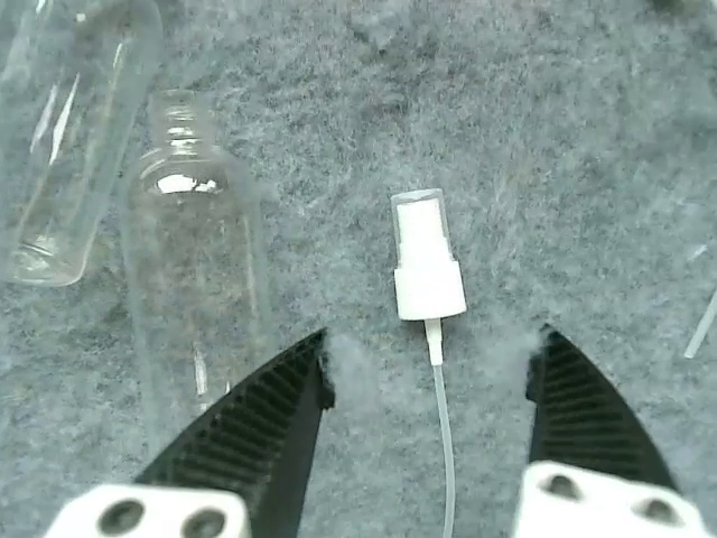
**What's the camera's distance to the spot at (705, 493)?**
0.190m

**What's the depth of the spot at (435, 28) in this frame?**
0.174m

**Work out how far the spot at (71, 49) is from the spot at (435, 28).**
0.124m

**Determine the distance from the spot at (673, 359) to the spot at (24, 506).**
0.245m

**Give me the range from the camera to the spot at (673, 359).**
0.185m

